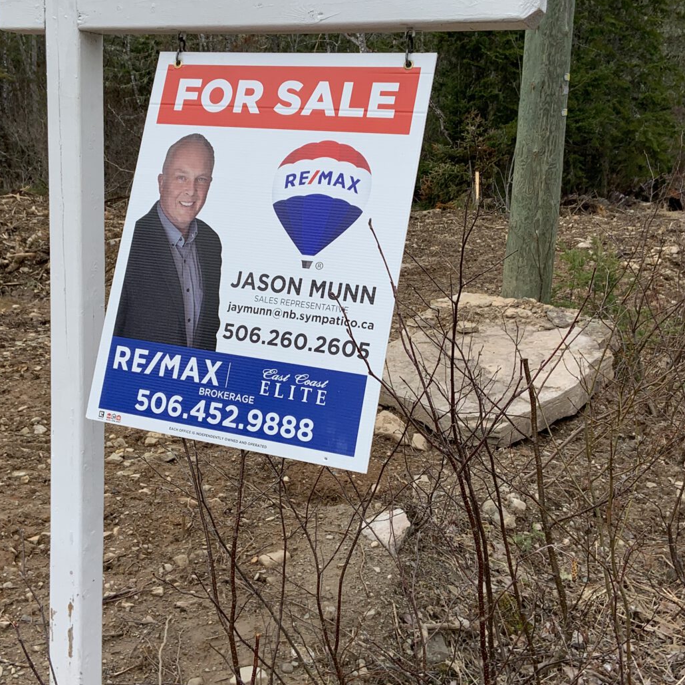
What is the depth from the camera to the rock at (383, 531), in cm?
326.8
